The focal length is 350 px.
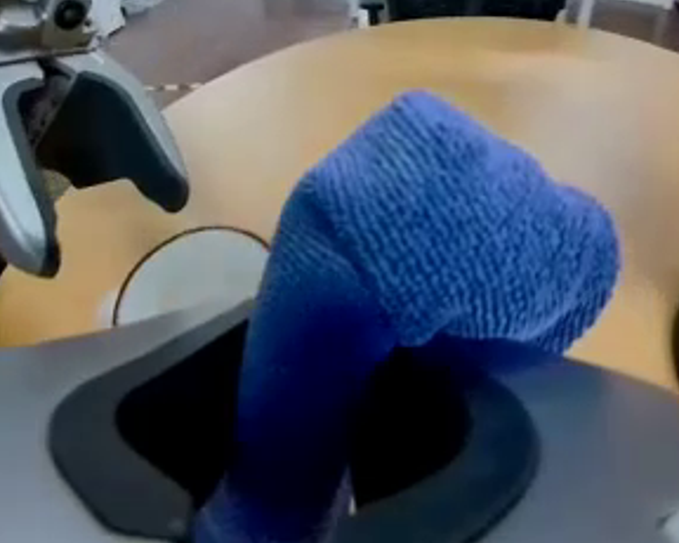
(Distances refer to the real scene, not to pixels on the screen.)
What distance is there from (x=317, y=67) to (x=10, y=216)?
0.433 meters

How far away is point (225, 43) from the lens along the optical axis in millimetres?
2186

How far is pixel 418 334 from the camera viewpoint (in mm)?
85

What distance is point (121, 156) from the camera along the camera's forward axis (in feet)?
0.581

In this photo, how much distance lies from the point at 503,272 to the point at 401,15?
0.908 m

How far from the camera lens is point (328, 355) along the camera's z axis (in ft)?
0.288

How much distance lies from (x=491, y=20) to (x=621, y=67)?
0.763 feet

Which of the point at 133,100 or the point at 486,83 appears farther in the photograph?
the point at 486,83

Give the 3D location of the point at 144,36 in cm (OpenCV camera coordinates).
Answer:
(-180.6, -201.6, 244.3)

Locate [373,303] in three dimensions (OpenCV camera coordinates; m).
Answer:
(0.007, 0.007, 0.081)

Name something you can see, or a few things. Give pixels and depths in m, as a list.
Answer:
- blue cloth (432, 232): 0.074 m

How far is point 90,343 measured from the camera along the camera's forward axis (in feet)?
0.240

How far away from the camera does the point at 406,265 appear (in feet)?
0.253

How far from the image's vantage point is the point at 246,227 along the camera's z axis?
0.950ft

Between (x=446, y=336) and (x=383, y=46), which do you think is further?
(x=383, y=46)

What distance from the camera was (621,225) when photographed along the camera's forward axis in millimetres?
263

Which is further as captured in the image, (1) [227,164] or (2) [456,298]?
(1) [227,164]

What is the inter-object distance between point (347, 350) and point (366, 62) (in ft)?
1.486
